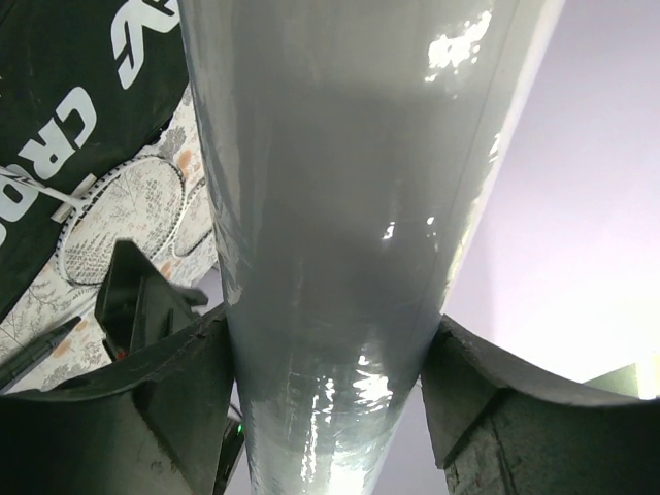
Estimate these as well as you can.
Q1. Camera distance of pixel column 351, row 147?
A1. Roughly 6.6 cm from the viewpoint.

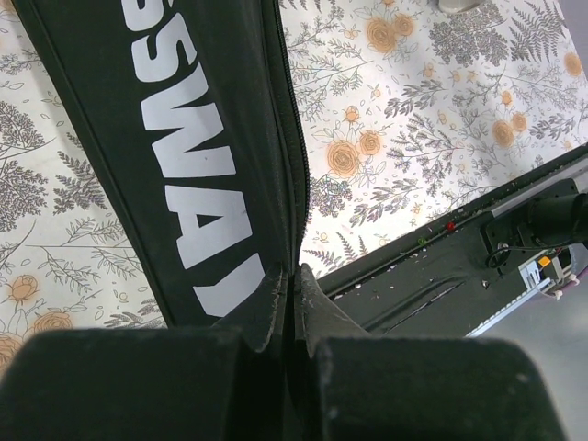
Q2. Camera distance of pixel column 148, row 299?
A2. Roughly 31.5 cm from the viewpoint.

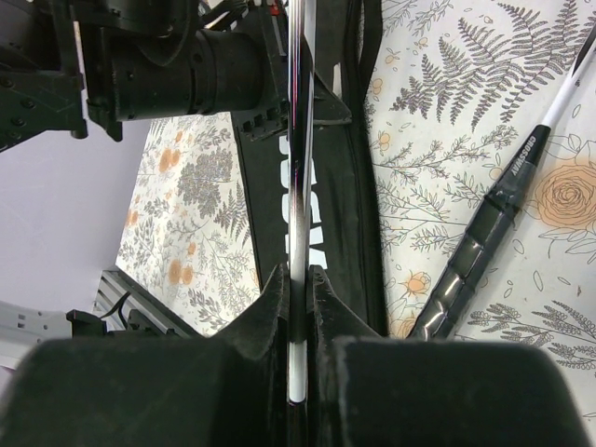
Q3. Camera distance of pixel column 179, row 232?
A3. Roughly 57.4 cm from the viewpoint.

